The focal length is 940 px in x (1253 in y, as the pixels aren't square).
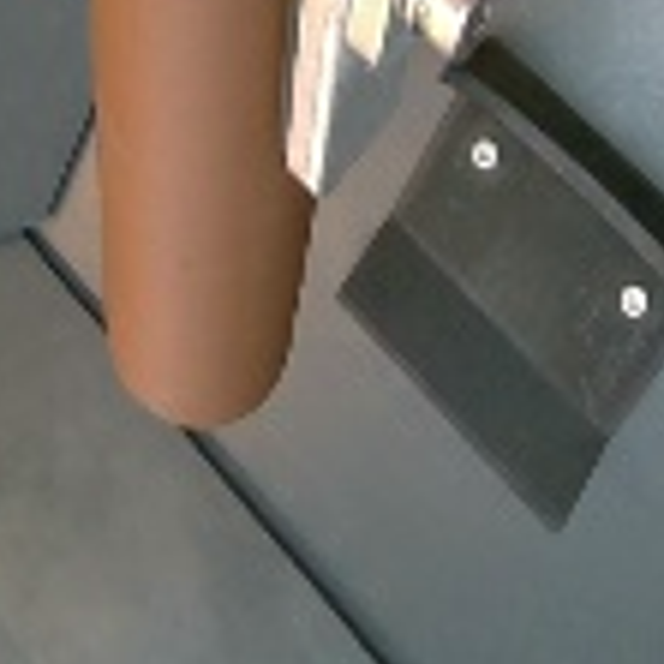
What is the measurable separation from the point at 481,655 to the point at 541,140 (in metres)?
0.21

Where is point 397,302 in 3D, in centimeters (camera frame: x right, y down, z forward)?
(2.9, -1.1, 43.4)

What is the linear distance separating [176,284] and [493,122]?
0.942ft

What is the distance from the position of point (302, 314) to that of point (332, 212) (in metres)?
0.04

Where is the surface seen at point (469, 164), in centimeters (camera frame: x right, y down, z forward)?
(6.0, -5.7, 42.7)

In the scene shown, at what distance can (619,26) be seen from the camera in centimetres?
39.9

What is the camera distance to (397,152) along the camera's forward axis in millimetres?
444

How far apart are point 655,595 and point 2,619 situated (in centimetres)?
31.4

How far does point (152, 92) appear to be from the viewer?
0.13 metres

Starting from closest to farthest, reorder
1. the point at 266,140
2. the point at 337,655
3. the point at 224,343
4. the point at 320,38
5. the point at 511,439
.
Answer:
the point at 320,38 → the point at 266,140 → the point at 224,343 → the point at 511,439 → the point at 337,655

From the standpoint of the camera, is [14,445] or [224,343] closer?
[224,343]

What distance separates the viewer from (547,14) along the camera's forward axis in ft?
1.34

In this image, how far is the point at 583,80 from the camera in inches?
16.09

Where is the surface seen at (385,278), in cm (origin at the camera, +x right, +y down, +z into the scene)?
(2.3, -1.9, 43.6)

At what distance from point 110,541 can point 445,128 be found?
0.779 ft

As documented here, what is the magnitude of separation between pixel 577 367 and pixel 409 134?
10.6 centimetres

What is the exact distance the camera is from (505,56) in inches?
15.92

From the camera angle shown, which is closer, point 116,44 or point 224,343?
point 116,44

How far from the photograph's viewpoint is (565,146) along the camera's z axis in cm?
36.9

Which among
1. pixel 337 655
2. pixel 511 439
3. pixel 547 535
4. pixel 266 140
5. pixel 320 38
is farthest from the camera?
pixel 337 655

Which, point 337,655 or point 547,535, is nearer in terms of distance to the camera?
point 547,535

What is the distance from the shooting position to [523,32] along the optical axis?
16.22 inches

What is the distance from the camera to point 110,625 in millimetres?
487
